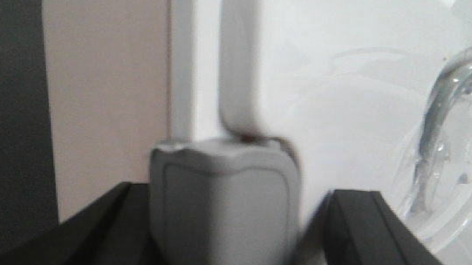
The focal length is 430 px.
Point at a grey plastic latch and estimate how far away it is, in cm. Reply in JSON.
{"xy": [226, 195], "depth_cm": 8.3}
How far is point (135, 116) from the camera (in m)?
0.103
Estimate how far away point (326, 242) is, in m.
0.107
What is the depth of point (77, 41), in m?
0.115
